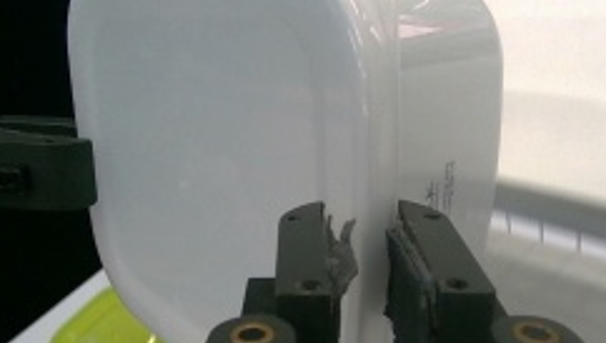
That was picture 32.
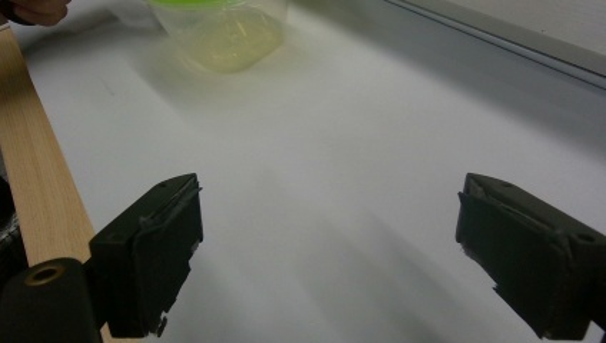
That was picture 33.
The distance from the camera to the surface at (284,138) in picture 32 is 13.1cm.
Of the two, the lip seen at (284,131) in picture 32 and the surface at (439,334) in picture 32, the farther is the lip seen at (284,131) in picture 32.
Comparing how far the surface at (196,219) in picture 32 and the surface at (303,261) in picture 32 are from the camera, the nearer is the surface at (303,261) in picture 32.
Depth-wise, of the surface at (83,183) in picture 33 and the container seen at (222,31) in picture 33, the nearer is the surface at (83,183) in picture 33.
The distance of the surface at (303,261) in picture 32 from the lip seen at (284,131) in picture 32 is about 5.3cm.
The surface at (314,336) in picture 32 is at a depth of 7.4cm.
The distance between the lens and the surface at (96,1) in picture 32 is 18.0cm.
